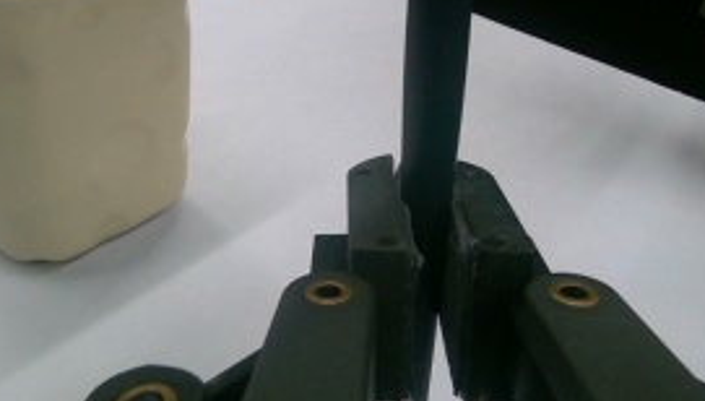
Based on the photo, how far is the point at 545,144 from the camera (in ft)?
1.209

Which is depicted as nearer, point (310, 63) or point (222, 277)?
point (222, 277)

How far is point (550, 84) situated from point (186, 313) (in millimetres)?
344

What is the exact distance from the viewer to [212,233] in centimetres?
24.9

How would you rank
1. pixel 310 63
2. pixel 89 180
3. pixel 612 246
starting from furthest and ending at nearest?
1. pixel 310 63
2. pixel 612 246
3. pixel 89 180

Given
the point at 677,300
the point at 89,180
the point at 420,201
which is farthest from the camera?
the point at 677,300

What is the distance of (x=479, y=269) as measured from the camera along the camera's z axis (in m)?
0.079

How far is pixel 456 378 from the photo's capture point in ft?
0.281

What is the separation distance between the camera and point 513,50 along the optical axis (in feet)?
1.589

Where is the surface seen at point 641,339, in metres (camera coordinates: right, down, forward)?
(0.033, 0.016, 0.065)

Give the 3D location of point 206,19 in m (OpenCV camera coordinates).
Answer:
(-0.110, -0.137, 0.429)

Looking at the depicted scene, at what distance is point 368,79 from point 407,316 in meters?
0.334

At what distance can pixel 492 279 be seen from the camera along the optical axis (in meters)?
0.079

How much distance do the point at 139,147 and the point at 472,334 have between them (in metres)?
0.167

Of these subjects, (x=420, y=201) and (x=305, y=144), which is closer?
(x=420, y=201)

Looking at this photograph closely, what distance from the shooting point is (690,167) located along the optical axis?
0.374m

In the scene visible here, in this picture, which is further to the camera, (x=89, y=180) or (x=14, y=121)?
(x=89, y=180)

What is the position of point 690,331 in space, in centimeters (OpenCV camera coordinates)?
(15.4, 6.0, 25.3)

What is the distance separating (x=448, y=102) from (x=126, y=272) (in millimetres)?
178

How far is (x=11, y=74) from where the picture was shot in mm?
164

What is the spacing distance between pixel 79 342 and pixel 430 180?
16.0cm

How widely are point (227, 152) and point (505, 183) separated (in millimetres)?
156

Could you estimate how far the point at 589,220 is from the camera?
1.017ft
